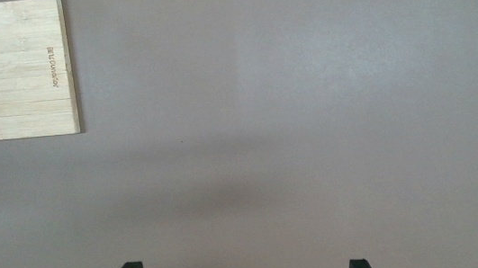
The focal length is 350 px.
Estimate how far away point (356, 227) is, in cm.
63.2
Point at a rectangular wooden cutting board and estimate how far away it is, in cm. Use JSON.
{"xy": [28, 91], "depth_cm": 61.3}
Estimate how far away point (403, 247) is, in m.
0.632
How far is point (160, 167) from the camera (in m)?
0.637
